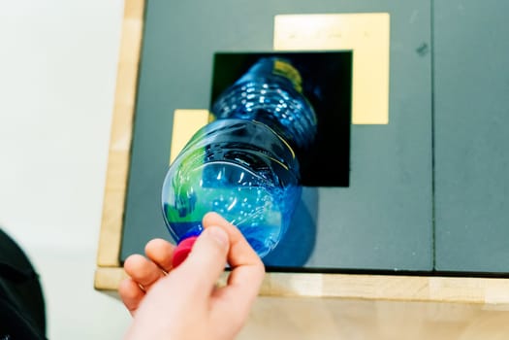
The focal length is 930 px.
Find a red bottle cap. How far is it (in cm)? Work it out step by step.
Position in the image: (182, 251)
Edges: (173, 266), (193, 236)
Apparent size = sqrt((193 - 173)**2 + (266 - 236)**2) = 36 px
Physical size ~ 2.4 cm
Distance from the camera = focal length * physical size / apparent size = 930 * 2.4 / 36 = 62.0 cm
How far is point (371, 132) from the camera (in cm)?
77.9
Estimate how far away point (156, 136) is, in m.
0.805
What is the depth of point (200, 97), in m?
0.806
